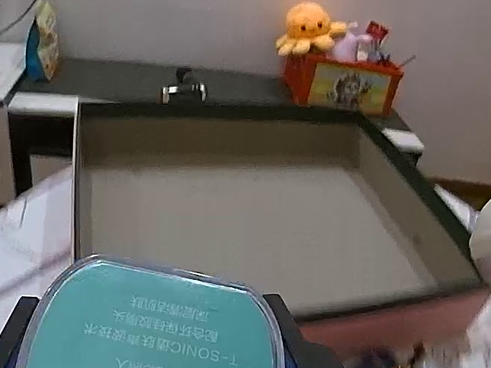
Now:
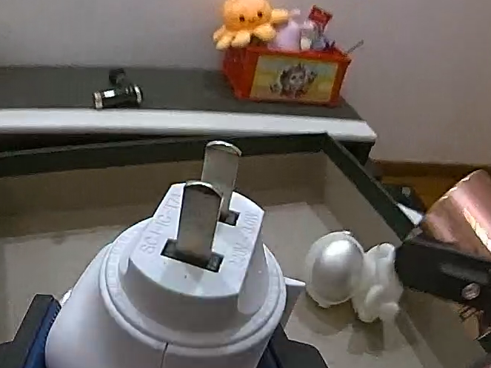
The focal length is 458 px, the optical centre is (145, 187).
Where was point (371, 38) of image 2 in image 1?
[422, 56]
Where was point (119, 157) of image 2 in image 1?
[193, 113]
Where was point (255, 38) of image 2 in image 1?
[314, 47]
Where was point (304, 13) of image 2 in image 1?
[362, 27]
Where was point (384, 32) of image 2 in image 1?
[437, 50]
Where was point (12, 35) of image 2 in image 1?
[87, 29]
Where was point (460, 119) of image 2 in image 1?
out of view
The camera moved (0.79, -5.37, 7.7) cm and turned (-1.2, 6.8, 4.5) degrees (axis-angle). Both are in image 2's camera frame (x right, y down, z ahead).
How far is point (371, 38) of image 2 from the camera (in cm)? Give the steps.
Match in image 1: (422, 56)
Lens distortion: too large to triangulate
Estimated depth ≈ 136.8 cm
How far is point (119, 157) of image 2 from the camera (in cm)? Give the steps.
Match in image 1: (193, 113)
Lens distortion: small
With the camera's turn undone = (193, 113) rotated by (1.2, -6.8, -4.5) degrees = (132, 102)
Disparity in y = 102 - 157 = -55 px
Pixels from centre = 102 - 187 = -85 px
Depth = (focal length · move down - pixels from centre · move ahead) / disparity = (458 · (-5.37) - (-85) · 7.7) / (-55) = (-2459.46 - (-654.5)) / (-55) = -1804.96 / (-55) = 32.8 cm
